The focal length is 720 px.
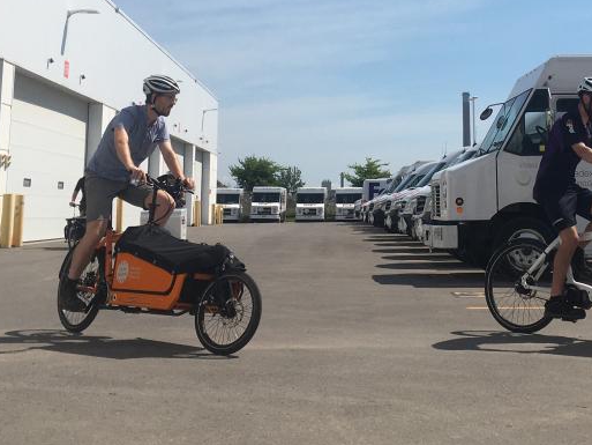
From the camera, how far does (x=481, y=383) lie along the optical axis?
4.12 meters

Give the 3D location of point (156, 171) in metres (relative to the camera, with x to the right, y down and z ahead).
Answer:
(-5.91, -2.24, 32.61)

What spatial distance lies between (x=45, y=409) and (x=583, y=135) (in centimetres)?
404

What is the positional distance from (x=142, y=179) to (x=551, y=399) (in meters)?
3.21

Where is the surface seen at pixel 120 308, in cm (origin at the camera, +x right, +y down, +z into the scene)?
(-125, 62, 558)

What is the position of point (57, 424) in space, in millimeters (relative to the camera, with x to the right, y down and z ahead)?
(-1077, 928, 3605)

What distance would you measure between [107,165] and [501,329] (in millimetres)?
3381

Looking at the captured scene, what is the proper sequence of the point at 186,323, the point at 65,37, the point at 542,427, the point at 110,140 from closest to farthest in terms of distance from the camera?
1. the point at 542,427
2. the point at 110,140
3. the point at 186,323
4. the point at 65,37

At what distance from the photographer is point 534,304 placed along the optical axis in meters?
5.58

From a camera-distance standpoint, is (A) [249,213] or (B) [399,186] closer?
(B) [399,186]

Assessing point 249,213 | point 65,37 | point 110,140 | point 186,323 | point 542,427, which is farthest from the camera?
point 249,213

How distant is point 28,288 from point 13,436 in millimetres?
6209

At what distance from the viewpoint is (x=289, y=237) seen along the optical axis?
23.8m

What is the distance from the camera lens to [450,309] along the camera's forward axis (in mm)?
7232

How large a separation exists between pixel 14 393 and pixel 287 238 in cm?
1873

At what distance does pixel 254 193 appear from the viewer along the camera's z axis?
45508 mm

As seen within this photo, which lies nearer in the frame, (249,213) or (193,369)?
(193,369)

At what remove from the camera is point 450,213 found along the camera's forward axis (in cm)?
1000

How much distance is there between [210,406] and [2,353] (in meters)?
2.14

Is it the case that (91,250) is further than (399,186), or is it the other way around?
(399,186)

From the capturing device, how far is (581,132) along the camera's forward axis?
5.28m

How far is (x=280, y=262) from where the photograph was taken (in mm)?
13275

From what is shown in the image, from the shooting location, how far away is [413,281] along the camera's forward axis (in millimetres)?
10079
